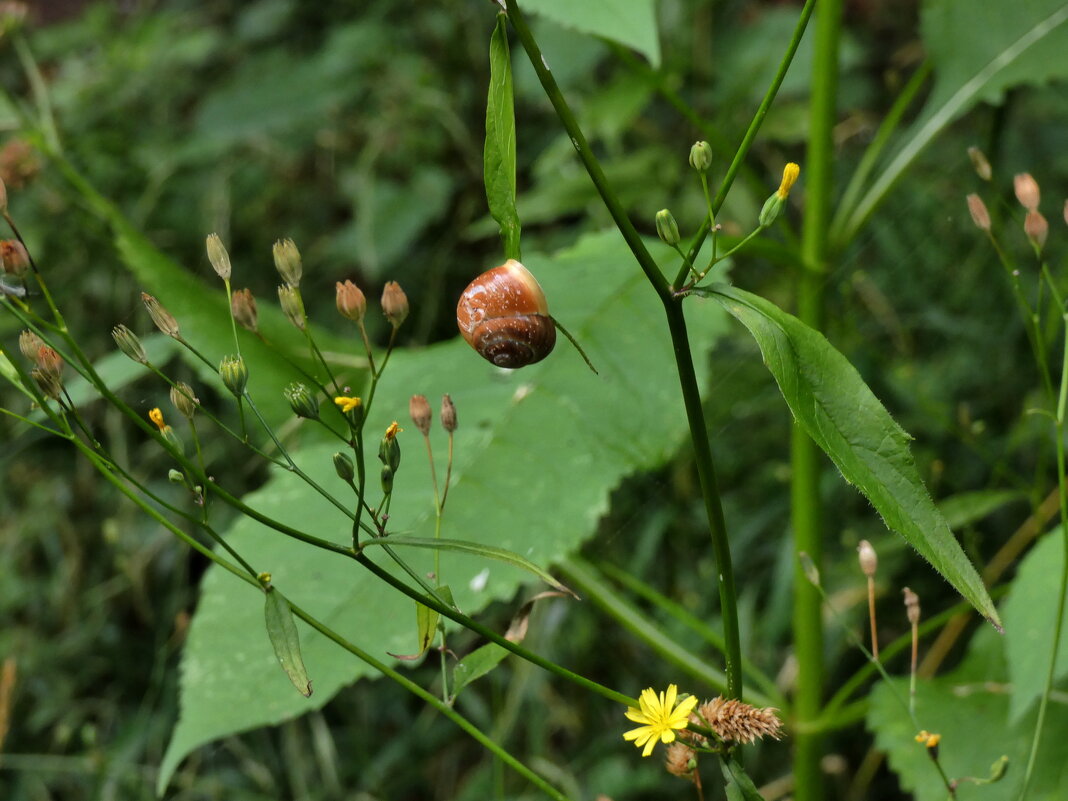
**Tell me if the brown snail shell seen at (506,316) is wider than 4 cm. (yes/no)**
no

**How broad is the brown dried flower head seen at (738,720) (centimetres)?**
0.7 cm wide.

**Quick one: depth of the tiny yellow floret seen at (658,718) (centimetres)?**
The camera is 27.8 cm from the tiny yellow floret seen at (658,718).

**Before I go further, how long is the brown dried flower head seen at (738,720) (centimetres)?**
About 1.5 cm, I think.

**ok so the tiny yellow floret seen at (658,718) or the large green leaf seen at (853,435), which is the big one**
The large green leaf is bigger.

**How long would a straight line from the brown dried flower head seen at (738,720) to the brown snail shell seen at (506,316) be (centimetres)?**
Looks like 8.1 cm.

